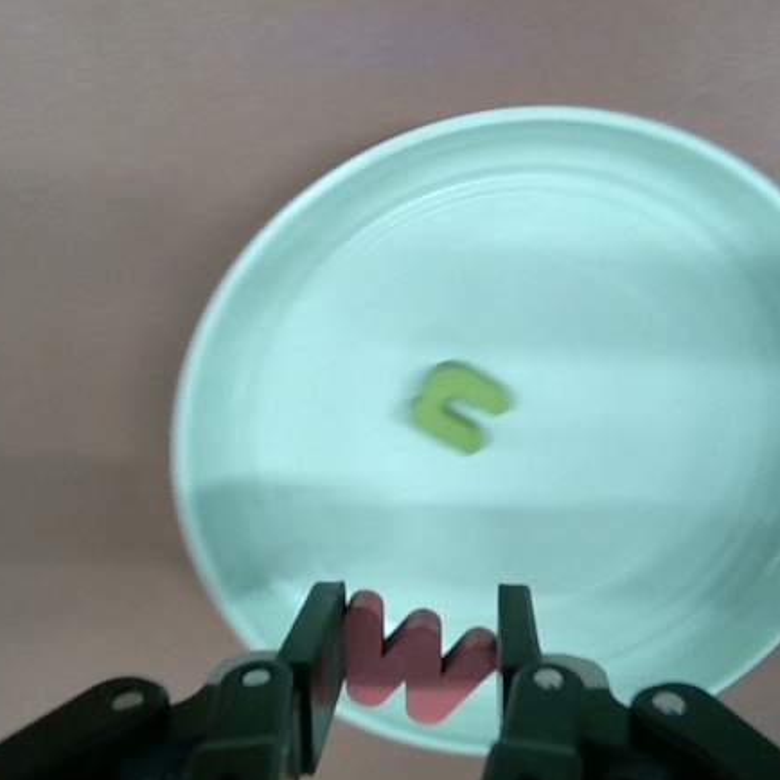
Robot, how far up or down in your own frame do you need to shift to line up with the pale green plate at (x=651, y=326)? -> Up 6.8 cm.
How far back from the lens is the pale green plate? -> 20.8 cm.
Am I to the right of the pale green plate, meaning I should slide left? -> Nope.
